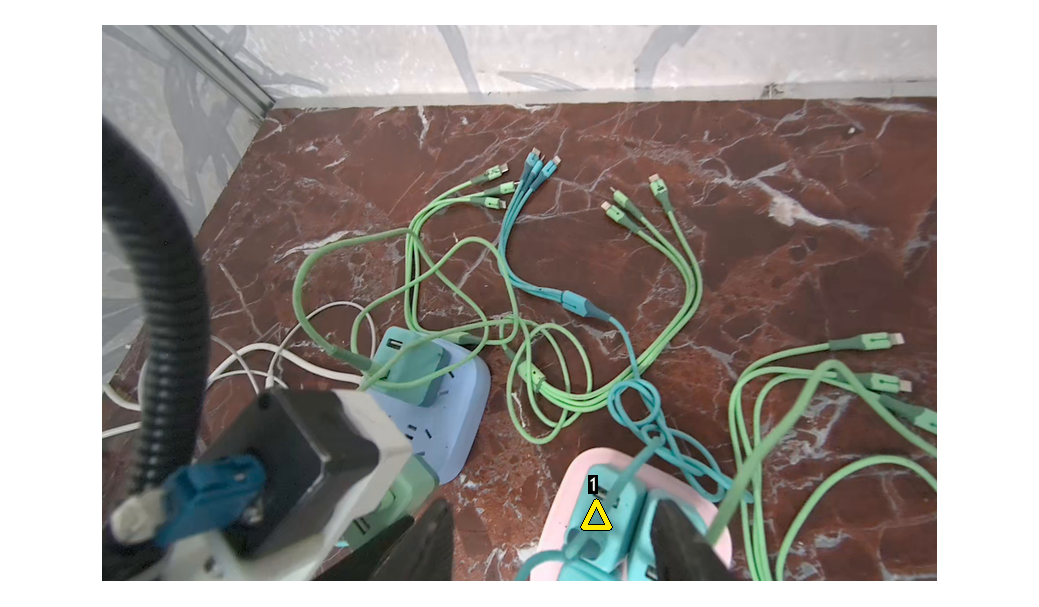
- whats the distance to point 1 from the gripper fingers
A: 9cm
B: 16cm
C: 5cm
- A: 9cm
